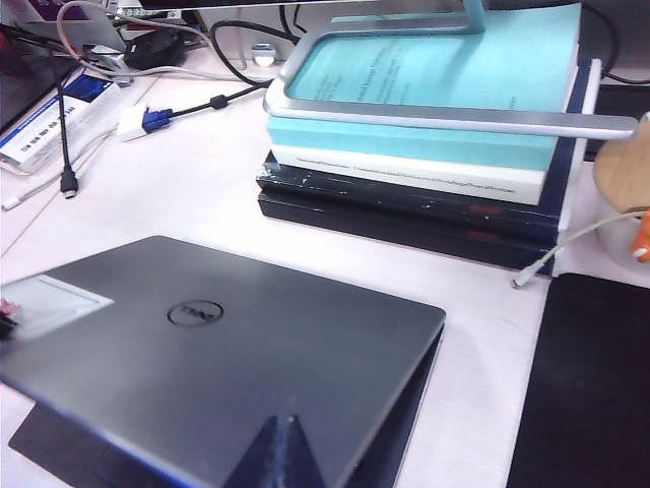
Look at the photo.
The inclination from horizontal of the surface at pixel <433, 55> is 1 deg.
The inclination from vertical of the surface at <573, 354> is 89 deg.
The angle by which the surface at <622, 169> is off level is 6 deg.
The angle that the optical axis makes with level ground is 52 deg.
